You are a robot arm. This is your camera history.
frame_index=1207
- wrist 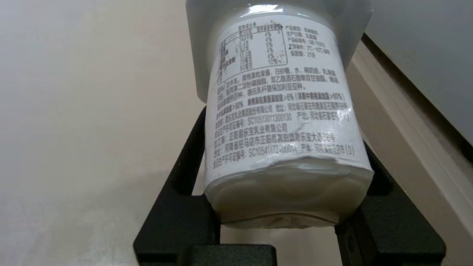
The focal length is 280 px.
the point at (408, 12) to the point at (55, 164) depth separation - 11.8 cm.
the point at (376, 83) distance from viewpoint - 24.6 cm.
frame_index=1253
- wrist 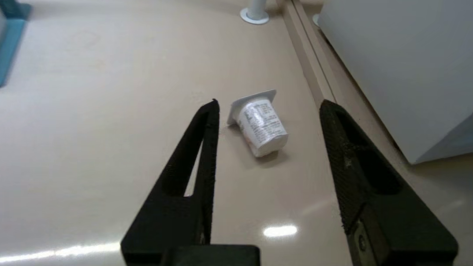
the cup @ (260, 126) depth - 33.5 cm.
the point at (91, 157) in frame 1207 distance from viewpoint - 15.6 cm.
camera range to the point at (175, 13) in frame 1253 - 53.3 cm.
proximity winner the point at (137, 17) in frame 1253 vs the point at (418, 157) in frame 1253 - The point at (418, 157) in frame 1253.
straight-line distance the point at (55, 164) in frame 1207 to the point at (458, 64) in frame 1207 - 29.6 cm.
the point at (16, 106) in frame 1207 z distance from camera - 16.4 cm.
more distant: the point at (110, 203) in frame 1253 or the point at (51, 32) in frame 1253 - The point at (51, 32) in frame 1253.
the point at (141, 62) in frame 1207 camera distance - 21.5 cm.
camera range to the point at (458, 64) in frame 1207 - 22.9 cm.
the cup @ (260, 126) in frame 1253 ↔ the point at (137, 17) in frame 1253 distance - 33.2 cm.
